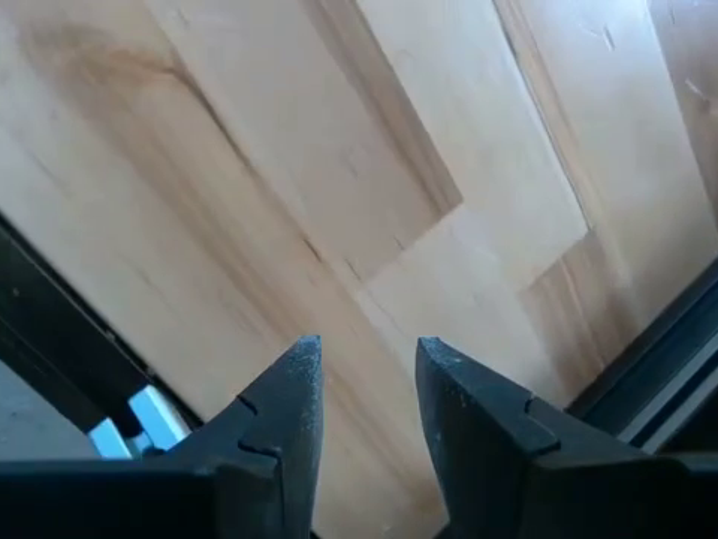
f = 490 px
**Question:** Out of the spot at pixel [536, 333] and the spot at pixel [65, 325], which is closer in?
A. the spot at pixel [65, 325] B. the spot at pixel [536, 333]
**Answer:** A

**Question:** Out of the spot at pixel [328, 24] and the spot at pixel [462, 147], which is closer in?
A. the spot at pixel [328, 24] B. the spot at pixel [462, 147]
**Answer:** A

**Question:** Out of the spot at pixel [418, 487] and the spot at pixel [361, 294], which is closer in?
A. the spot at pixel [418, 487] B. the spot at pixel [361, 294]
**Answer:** B

